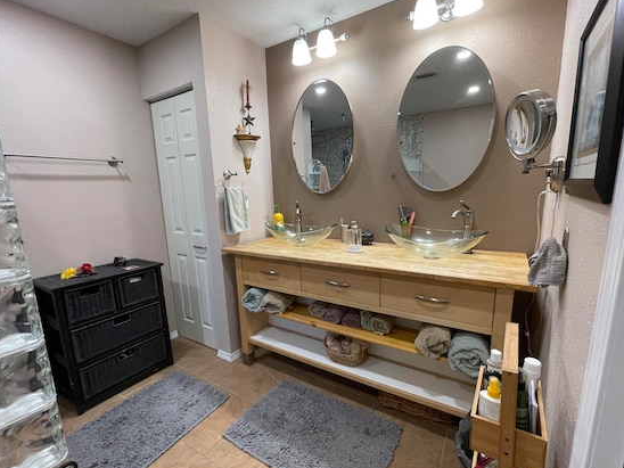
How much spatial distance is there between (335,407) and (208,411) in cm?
77

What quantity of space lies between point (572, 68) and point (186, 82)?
2074 millimetres

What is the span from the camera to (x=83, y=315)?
1714mm

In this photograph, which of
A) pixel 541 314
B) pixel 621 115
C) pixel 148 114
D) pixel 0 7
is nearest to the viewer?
pixel 621 115

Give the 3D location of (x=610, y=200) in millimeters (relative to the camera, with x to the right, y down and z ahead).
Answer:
(529, -56, 533)

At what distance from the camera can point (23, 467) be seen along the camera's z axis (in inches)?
38.2

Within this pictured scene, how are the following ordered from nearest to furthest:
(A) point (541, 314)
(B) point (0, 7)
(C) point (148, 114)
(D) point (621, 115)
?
1. (D) point (621, 115)
2. (A) point (541, 314)
3. (B) point (0, 7)
4. (C) point (148, 114)

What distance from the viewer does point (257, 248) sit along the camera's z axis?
196 centimetres

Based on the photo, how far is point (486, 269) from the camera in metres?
1.32

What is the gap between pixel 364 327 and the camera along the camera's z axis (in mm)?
1694

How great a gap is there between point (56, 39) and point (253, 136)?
1.35 m

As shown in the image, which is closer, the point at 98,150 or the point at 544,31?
the point at 544,31

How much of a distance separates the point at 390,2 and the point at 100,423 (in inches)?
118

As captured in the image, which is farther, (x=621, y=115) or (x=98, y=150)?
(x=98, y=150)

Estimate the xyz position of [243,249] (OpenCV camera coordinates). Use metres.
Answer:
(-0.47, 0.12, 1.96)

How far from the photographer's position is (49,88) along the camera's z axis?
1864 mm

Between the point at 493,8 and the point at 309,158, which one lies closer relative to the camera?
the point at 493,8

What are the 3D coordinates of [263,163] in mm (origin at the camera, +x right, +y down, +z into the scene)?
(-396, -562, 2375)

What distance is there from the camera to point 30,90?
1784 mm

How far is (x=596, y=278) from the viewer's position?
60 centimetres

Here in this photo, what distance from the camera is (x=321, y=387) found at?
6.25ft

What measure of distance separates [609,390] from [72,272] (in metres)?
2.42

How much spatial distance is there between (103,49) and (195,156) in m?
0.98
